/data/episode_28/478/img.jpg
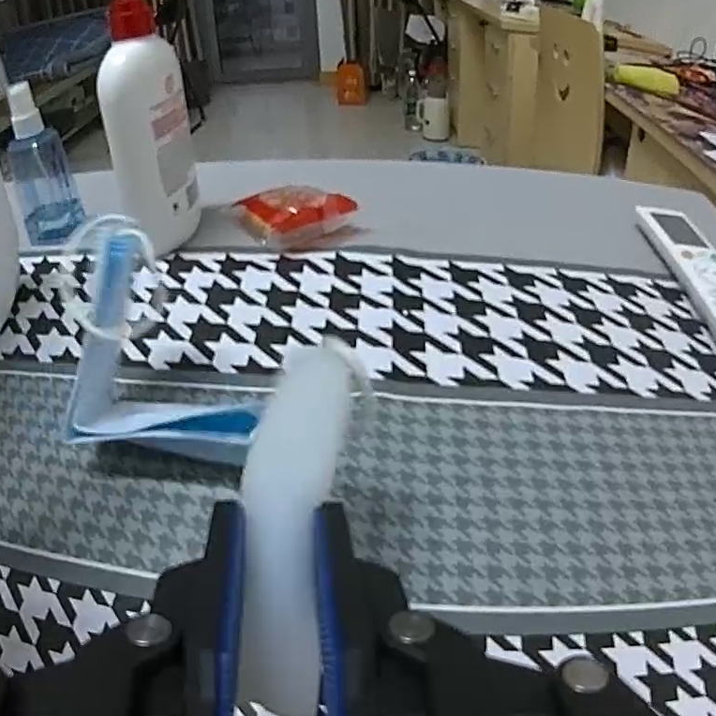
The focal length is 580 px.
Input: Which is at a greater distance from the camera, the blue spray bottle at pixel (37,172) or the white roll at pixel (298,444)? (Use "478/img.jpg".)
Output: Probably the blue spray bottle.
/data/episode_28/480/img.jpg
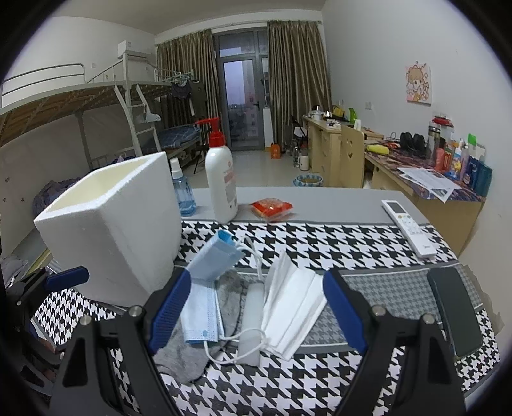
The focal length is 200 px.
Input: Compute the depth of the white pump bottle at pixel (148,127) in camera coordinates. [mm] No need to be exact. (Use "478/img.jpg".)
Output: Its depth is about 321 mm.
